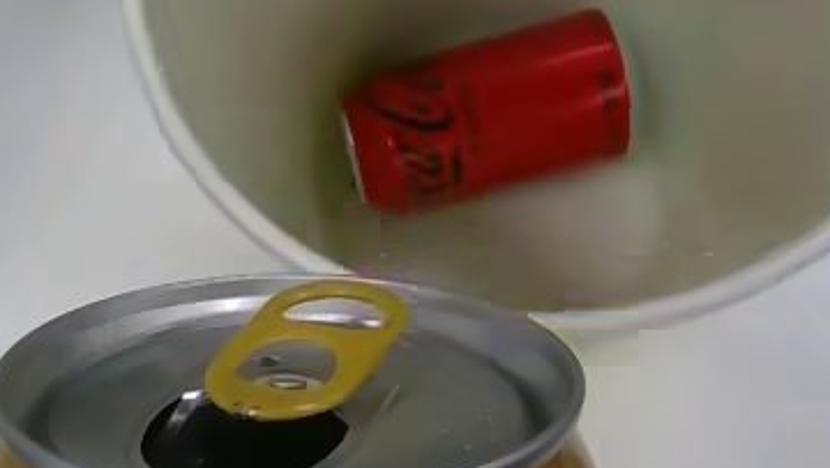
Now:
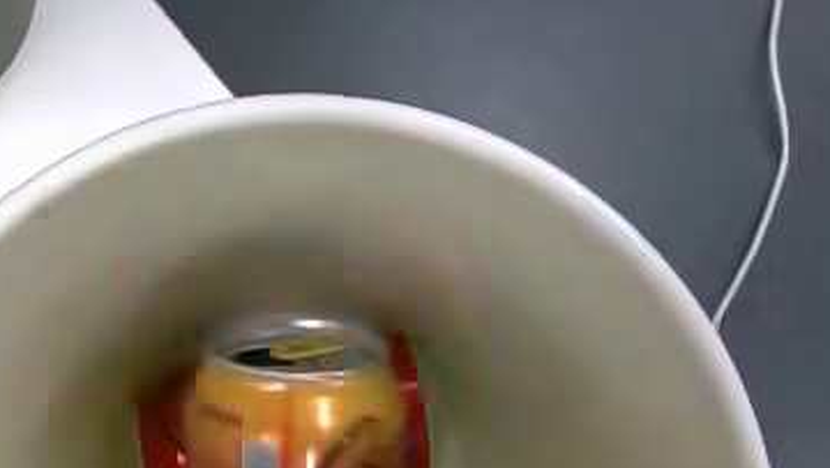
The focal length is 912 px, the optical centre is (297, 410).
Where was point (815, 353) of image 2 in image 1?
out of view
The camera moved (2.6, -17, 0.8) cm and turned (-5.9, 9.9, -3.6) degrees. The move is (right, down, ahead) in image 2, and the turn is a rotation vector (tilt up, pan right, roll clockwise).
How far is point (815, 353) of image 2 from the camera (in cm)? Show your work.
Match in image 1: out of view, so can't triangulate
Depth by eye: about 48.5 cm
